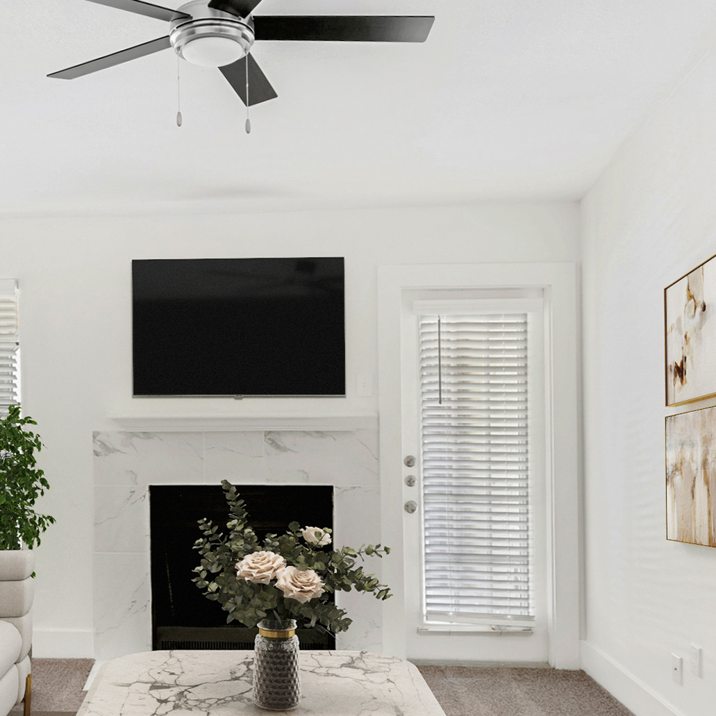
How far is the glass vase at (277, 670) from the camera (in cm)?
221.1
